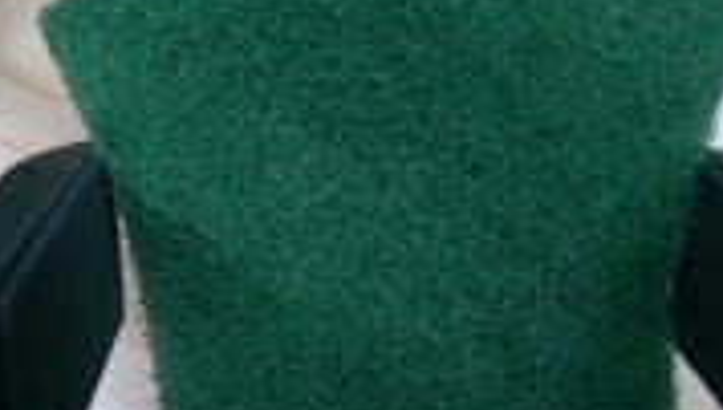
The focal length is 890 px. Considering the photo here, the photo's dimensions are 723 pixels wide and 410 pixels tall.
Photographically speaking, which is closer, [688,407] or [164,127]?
[164,127]

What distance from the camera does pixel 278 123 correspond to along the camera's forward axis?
0.09 m

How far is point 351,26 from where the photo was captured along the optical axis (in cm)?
8.7

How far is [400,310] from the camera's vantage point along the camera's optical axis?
0.298 ft

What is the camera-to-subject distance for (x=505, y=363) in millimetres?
92

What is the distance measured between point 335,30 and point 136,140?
0.078 feet

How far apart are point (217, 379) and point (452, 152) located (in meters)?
0.04

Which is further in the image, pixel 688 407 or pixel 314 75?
pixel 688 407

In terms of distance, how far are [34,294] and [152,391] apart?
0.241 feet

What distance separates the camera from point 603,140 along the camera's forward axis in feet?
0.29

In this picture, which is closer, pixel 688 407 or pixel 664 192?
pixel 664 192

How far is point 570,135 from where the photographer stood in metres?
0.09

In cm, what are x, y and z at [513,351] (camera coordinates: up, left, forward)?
(-1.5, -1.5, 9.2)

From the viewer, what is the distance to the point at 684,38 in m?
0.09

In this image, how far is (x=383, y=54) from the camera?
0.286 ft

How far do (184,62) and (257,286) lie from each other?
24 mm

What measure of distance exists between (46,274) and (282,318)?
25 mm

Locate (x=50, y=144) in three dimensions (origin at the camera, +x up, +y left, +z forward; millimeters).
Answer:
(10, 52, 145)

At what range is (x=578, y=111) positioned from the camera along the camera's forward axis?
0.09 meters

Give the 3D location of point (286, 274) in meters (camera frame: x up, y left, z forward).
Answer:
(-0.007, 0.008, 0.091)

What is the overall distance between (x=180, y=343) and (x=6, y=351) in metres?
0.03
